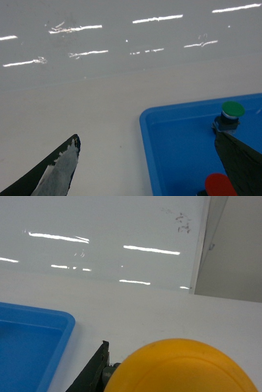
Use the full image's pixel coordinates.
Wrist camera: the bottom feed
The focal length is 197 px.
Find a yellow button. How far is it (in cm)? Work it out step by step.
Position in the image: (184, 382)
Opposite edges: (109, 378), (249, 378)
Size in the image = 249 - 109 = 140 px
True size ≈ 4.9 cm
Distance = focal length × true size / size in the image = 197 × 4.9 / 140 = 6.9 cm
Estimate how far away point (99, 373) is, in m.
0.079
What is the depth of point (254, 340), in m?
0.471
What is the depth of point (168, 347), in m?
0.071
